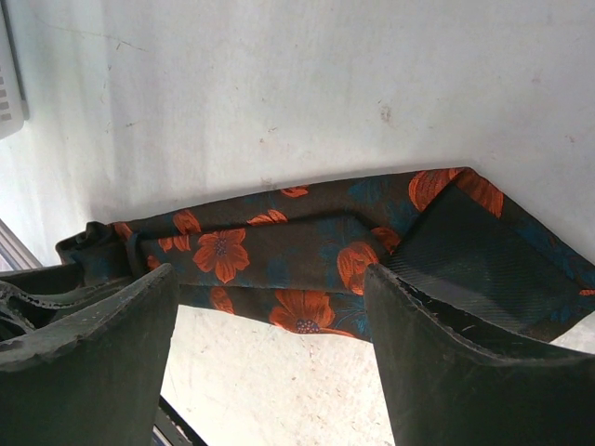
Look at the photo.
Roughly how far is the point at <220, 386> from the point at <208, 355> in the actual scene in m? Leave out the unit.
0.027
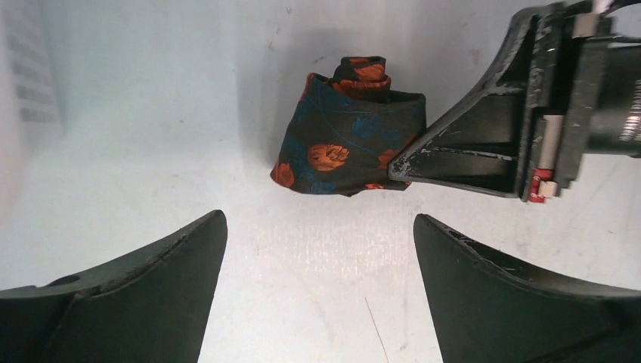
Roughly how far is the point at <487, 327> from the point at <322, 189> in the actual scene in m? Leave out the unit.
0.133
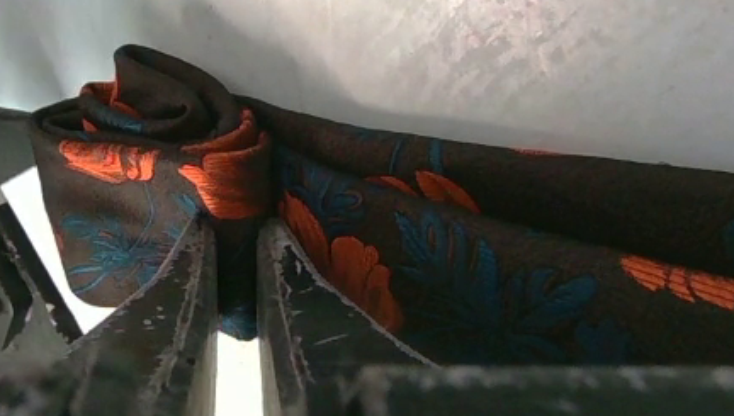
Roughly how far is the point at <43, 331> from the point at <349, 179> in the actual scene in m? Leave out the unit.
0.239
